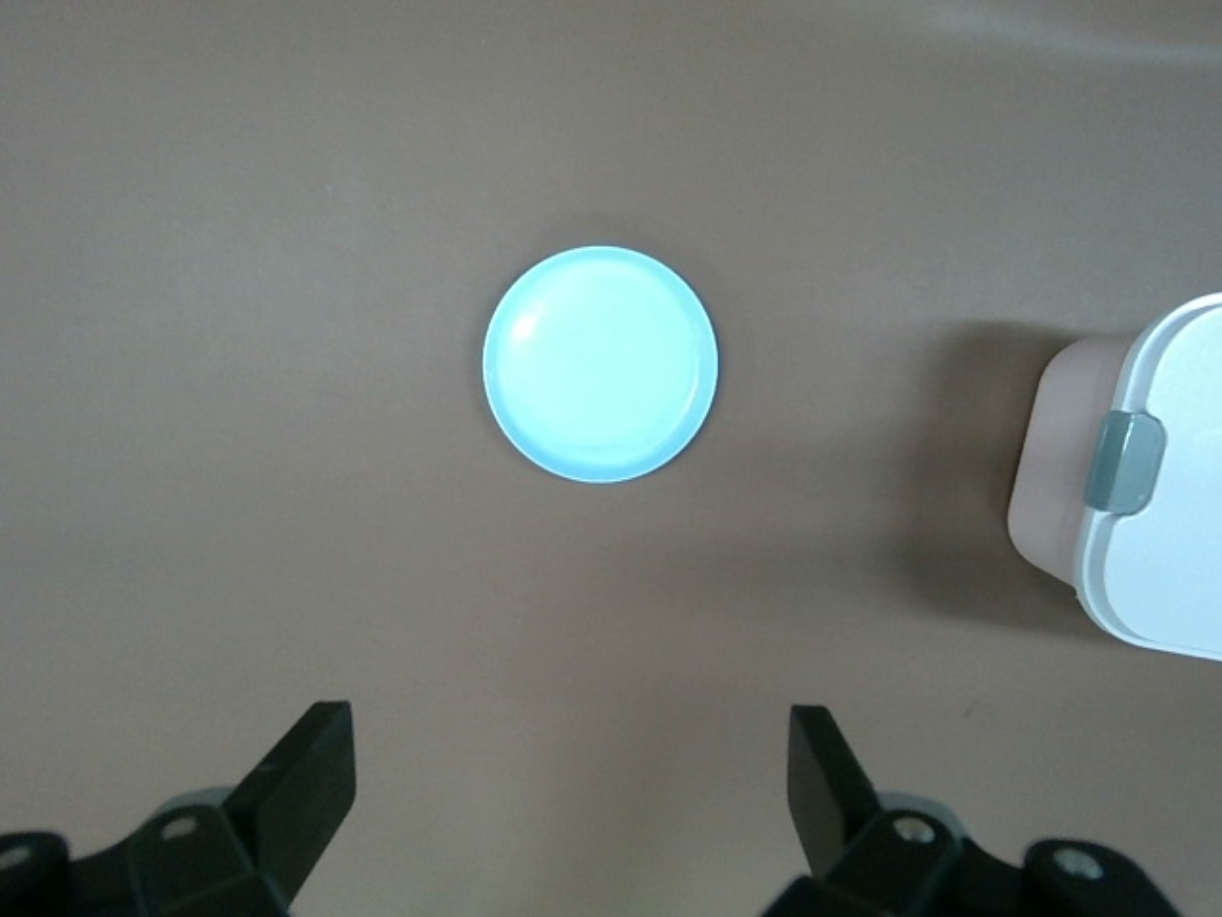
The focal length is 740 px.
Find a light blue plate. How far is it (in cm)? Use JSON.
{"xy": [600, 365], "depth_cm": 60.0}
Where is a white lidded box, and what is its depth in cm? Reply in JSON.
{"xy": [1154, 497], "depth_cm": 47.4}
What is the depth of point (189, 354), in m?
0.592
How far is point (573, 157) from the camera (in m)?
0.582
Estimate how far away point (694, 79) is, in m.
0.576
